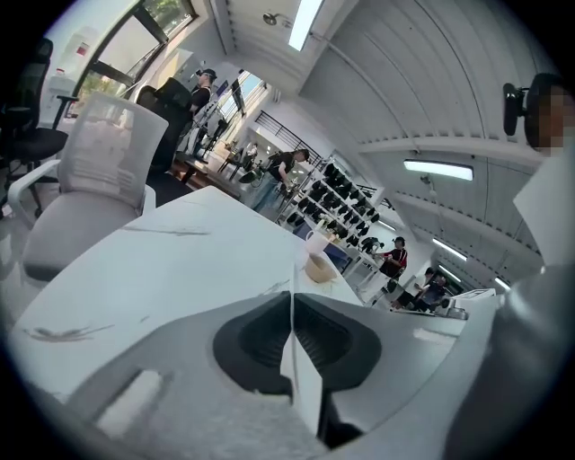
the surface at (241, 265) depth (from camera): 26 cm.
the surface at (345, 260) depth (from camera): 202 cm.
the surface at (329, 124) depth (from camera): 273 cm.
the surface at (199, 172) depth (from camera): 97 cm.
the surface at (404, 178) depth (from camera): 270 cm.
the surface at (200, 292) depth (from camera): 16 cm.
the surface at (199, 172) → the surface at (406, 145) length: 297 cm.
